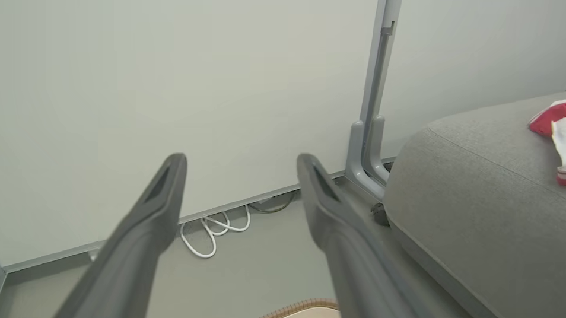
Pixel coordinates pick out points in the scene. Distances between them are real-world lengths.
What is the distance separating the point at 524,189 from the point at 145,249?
1.761 feet

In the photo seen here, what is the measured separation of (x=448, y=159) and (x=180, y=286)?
2.002ft

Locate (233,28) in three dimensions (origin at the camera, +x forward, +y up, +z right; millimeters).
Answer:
(568, 266, -100)

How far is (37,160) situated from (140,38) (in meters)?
0.31

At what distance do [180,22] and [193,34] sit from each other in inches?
1.20

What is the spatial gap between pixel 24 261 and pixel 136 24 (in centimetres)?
58.1

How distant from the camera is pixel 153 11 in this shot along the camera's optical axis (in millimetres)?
485

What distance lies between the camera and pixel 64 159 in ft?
1.73

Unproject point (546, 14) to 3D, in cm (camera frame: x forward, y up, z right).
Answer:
(102.5, 49.5, 90.2)

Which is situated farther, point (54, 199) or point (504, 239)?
point (54, 199)

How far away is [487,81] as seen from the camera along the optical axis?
1053 millimetres

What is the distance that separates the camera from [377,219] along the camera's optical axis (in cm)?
84.3

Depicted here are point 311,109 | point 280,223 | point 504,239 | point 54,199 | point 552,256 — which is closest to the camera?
point 552,256

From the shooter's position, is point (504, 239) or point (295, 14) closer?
point (504, 239)

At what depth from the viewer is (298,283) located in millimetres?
679

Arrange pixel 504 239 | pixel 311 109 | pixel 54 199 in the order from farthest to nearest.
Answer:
pixel 311 109, pixel 54 199, pixel 504 239

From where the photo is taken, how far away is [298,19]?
624mm

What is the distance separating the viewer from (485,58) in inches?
38.71

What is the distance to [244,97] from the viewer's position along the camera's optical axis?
2.139 feet

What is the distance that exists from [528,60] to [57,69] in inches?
57.31

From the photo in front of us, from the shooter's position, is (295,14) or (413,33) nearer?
(295,14)

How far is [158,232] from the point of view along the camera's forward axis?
7.8 centimetres

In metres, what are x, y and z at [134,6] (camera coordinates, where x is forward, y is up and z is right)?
(0.467, 0.268, -0.260)
